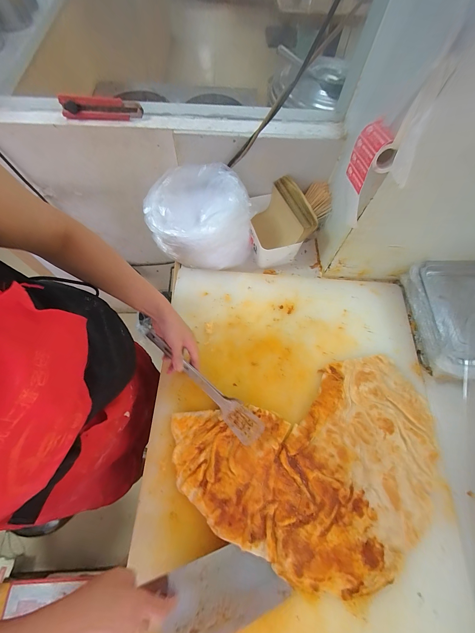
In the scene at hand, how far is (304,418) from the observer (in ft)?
1.736

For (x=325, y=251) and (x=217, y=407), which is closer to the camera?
(x=217, y=407)

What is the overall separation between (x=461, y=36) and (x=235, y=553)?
29.10 inches

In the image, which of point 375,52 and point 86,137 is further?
point 86,137

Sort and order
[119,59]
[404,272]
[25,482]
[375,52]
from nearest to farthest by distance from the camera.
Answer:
[25,482] → [375,52] → [404,272] → [119,59]

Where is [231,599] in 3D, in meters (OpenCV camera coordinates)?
(-0.009, 0.448, 0.402)

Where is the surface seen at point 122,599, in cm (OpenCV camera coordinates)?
(-15.0, 36.8, 33.1)

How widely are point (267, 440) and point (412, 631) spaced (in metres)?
0.355

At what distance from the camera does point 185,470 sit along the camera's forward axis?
483mm

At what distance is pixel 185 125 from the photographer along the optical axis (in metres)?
0.571

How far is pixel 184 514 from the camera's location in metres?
0.463

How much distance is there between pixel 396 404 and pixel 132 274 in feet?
1.926

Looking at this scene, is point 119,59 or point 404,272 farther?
point 119,59

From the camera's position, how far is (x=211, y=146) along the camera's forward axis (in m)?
0.566

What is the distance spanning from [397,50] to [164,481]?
82.5cm

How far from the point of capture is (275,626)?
0.407m

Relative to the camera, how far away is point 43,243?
0.366 meters

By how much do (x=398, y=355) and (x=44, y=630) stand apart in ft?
2.298

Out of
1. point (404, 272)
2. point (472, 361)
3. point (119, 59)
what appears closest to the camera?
point (472, 361)

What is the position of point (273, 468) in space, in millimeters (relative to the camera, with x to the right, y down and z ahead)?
(69, 291, 486)

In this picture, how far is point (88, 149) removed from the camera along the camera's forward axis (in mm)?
596

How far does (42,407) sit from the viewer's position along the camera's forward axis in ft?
0.807

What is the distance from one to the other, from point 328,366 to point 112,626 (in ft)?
1.698
